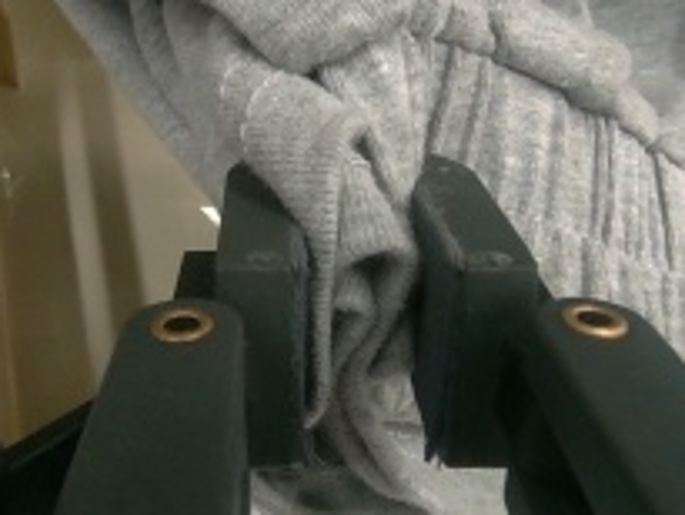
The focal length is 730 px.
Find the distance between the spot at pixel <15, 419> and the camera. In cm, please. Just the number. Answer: 21.8
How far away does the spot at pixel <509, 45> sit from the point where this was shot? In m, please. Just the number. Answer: 0.119
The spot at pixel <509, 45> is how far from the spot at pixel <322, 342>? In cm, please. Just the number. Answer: 6.1
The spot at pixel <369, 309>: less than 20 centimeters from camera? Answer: yep
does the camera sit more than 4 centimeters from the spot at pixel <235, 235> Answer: yep
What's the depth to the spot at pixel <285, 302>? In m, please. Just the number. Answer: 0.079
